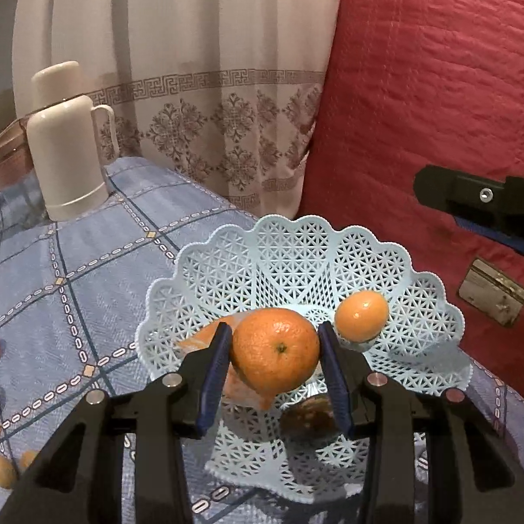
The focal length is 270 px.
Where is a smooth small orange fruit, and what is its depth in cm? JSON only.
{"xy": [361, 315], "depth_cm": 18.3}
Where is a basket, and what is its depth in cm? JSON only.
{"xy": [299, 252], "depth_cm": 24.0}
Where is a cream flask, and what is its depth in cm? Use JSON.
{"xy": [64, 147], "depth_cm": 26.7}
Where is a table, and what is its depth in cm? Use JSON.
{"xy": [60, 278], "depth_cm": 22.8}
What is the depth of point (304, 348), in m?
0.104
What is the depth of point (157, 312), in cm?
15.7
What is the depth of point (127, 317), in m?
0.206
